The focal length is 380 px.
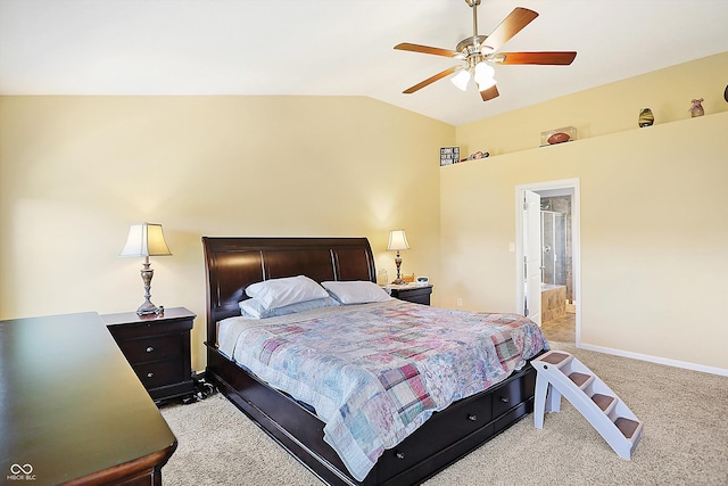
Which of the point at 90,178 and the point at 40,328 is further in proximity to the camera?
the point at 90,178

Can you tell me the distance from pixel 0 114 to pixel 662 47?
6.05 metres

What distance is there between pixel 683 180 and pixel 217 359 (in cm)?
499

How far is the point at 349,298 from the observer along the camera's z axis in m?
3.91

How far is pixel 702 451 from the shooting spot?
2.42 meters

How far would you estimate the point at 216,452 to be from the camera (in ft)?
8.02

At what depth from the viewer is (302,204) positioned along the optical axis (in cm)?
447

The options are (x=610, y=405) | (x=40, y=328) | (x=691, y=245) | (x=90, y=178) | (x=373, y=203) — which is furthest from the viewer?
(x=373, y=203)

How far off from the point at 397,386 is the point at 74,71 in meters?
3.18

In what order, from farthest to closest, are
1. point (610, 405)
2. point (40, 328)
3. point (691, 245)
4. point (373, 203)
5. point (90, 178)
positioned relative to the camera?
point (373, 203) > point (691, 245) > point (90, 178) > point (610, 405) > point (40, 328)

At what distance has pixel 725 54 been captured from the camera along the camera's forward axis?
397 centimetres

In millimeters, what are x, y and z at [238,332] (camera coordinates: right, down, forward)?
(-1015, 726, 3057)

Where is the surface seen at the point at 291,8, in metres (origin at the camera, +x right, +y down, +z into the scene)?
(-0.49, -1.60, 2.58)

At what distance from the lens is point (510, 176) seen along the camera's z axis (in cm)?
543

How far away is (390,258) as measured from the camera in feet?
17.9

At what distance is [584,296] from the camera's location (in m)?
4.73

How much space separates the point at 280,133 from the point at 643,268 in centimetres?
438

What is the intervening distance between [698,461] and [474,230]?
12.7ft

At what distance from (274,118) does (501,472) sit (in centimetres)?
387

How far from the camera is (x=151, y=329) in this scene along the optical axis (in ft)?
10.0

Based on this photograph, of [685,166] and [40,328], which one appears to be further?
[685,166]

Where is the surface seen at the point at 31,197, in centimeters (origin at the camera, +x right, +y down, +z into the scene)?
(-268, -37, 305)

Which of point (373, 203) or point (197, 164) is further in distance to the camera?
point (373, 203)
